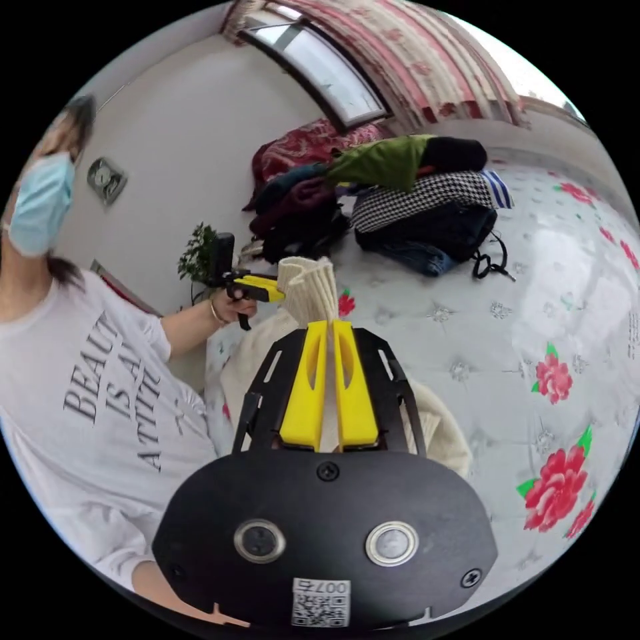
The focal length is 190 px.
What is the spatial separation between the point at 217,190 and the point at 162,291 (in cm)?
120.7

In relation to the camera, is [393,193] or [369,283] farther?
[369,283]

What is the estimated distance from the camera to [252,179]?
148.2 centimetres

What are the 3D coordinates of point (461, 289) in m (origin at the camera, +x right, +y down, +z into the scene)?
(0.355, -0.093, 0.377)

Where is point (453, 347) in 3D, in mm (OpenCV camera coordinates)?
(279, 42, 327)

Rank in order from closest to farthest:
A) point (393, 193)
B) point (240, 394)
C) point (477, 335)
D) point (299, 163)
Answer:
1. point (477, 335)
2. point (393, 193)
3. point (240, 394)
4. point (299, 163)

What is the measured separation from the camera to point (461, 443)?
8.37 inches

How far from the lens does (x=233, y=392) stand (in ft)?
1.925

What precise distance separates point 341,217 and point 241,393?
2.766 feet

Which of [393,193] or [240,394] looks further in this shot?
[240,394]

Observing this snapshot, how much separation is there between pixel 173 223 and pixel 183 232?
144mm

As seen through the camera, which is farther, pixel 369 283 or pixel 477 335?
pixel 369 283

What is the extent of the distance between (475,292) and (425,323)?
155 millimetres

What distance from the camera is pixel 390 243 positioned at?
1.832 feet

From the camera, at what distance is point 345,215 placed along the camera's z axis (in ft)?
2.693

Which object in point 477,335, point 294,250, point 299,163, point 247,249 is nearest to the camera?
point 477,335

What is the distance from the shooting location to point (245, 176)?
4.696 ft

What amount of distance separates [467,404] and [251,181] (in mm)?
2231

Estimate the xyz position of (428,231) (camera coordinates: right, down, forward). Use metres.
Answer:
(0.299, -0.258, 0.416)

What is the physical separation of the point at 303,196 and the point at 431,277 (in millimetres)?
523

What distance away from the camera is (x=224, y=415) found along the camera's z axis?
0.552 m

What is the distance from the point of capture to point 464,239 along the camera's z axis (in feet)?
1.150

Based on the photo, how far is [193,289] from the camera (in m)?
1.691
